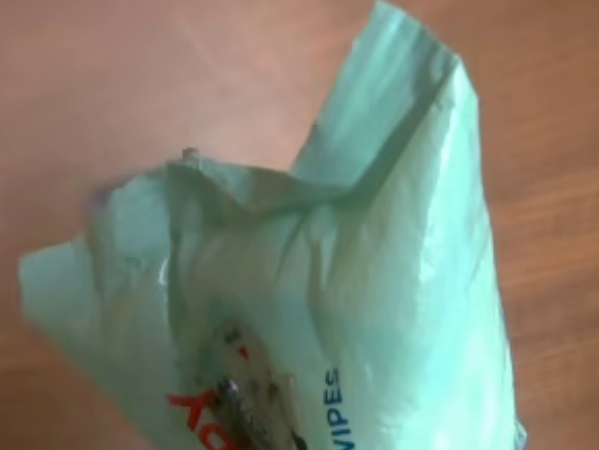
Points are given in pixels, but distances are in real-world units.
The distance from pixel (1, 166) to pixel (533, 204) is 27.2cm.
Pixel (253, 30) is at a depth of 34.4cm.
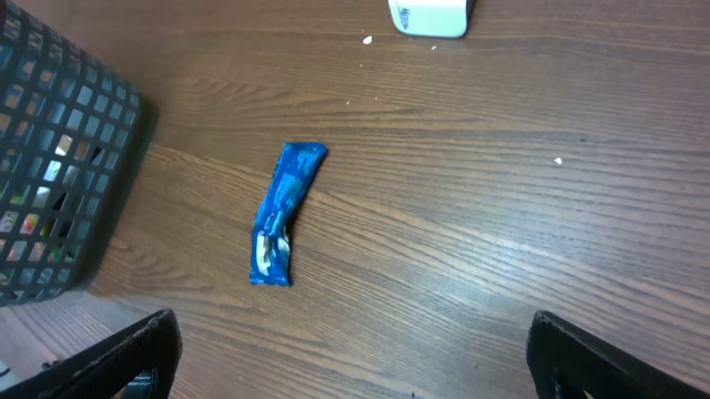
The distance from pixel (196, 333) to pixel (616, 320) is 46.2cm.
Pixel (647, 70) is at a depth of 33.7cm.
